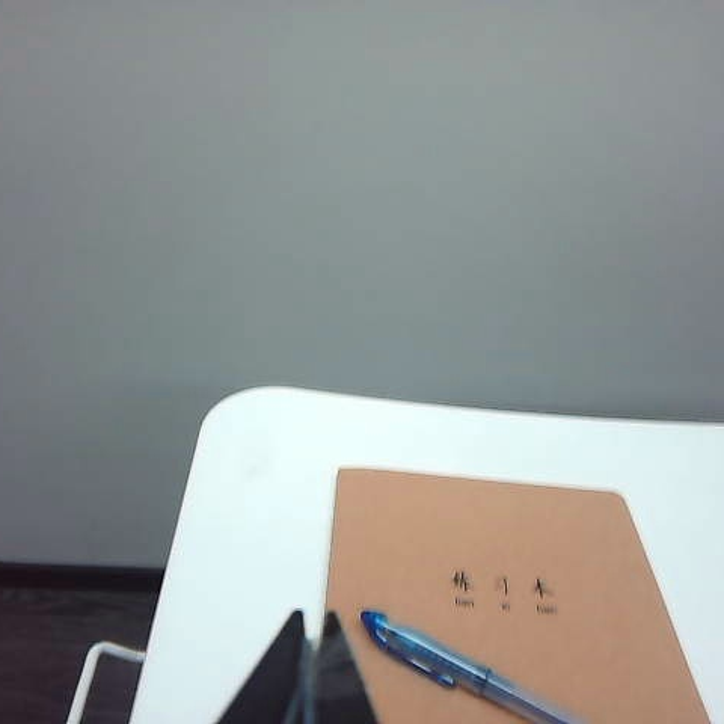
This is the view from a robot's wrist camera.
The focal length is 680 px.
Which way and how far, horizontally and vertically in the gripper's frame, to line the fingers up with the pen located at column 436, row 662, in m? Move 0.035 metres to the right and 0.193 metres down.
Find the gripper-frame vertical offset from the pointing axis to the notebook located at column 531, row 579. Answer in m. Move the gripper 0.200 metres down.
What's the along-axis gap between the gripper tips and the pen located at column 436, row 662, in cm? Around 14.5 centimetres forward.
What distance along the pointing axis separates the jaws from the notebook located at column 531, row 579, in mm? Roughly 202 millimetres ahead of the tips.
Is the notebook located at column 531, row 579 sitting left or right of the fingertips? From what I can see, right.
